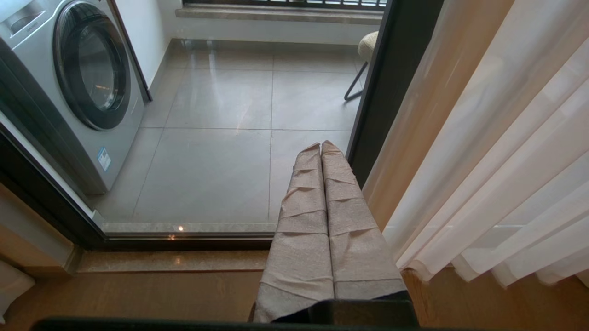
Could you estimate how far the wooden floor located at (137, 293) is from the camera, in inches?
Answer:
It's about 42.4 in away.
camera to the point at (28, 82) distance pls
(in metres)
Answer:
That's 0.862 m.
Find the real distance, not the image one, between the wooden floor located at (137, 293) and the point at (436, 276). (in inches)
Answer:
45.8 in
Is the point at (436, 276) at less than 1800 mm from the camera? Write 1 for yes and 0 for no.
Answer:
1
